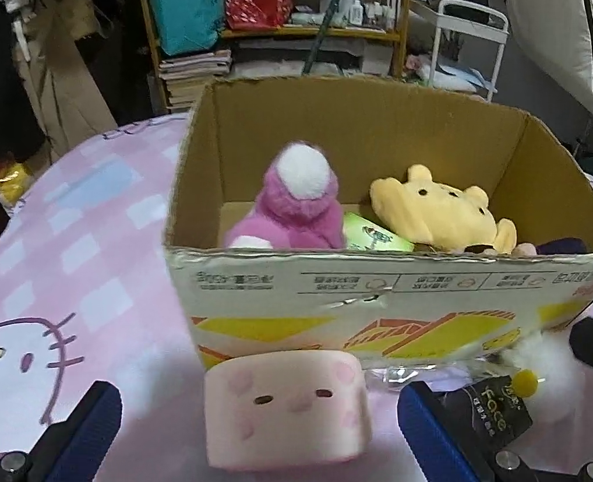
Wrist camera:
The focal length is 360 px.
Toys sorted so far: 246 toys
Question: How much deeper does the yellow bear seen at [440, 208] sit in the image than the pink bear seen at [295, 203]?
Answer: 9.8 cm.

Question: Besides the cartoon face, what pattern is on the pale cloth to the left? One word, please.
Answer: Checked

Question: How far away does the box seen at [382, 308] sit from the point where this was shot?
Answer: 14.2 cm.

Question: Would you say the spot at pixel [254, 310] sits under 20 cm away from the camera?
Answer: Yes.

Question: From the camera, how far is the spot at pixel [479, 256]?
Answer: 11.8 cm.

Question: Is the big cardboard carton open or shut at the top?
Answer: Open at the top

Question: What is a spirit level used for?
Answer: It is used to check whether a surface is perfectly horizontal or vertical.

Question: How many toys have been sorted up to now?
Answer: 246 toys

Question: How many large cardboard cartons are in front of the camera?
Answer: There is one large cardboard carton.

